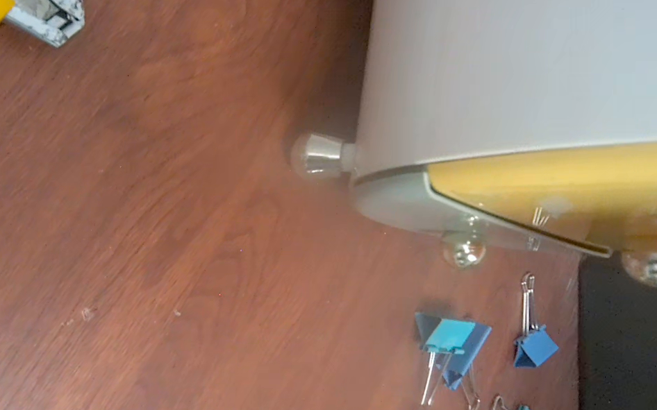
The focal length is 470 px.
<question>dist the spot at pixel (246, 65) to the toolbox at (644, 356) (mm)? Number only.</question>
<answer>547</answer>
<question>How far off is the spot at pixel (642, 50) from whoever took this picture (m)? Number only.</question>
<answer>0.144</answer>
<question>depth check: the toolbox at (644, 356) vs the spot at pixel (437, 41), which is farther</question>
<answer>toolbox at (644, 356)</answer>
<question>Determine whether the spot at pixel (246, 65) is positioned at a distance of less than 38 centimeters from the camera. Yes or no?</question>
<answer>Yes.</answer>
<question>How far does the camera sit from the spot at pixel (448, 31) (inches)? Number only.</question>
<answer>7.2</answer>
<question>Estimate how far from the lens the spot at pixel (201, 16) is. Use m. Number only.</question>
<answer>0.214</answer>
